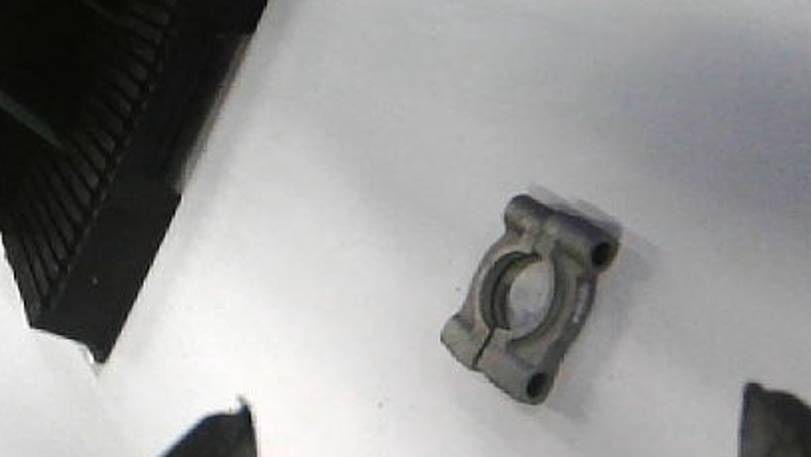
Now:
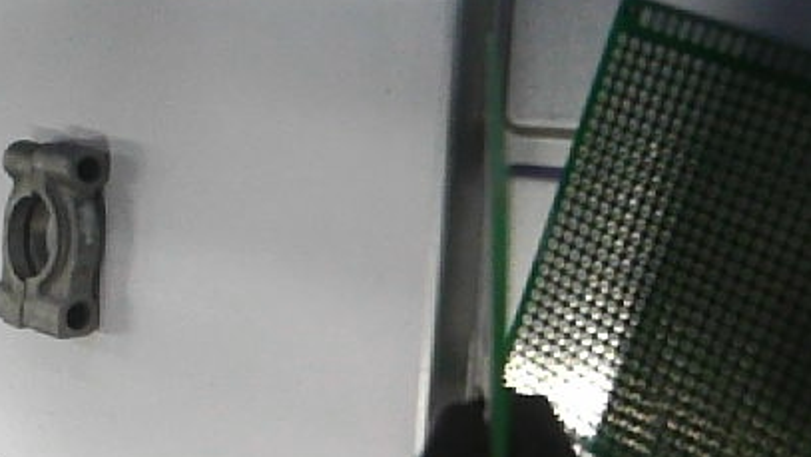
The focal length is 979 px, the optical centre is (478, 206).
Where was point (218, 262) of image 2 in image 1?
[722, 401]
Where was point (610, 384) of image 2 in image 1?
out of view
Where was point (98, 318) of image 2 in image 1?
[548, 392]
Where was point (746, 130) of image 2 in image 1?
out of view
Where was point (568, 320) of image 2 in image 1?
out of view
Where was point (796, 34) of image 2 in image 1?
out of view
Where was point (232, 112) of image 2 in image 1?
[795, 263]
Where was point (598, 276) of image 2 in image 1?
out of view
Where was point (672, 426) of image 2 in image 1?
out of view
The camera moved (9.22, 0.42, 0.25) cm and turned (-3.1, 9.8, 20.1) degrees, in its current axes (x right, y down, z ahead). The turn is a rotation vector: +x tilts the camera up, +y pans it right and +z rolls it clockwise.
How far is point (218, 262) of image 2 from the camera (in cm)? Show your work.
Match in image 1: (722, 401)
Lens distortion: small
With the camera's turn undone = (722, 401) rotated by (3.1, -9.8, -20.1) degrees = (593, 279)
Shift in x = 593 - 218 = 375 px
Pixels from centre = 593 - 478 = 115 px
Depth = (focal length × move right - pixels from centre × move ahead) / shift = (979 × 9.22 - 115 × 0.25) / 375 = (9026.38 - 28.75) / 375 = 8997.63 / 375 = 24.0 cm
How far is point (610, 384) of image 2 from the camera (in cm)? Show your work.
Match in image 1: out of view, so can't triangulate
Estimated depth ≈ 16.8 cm
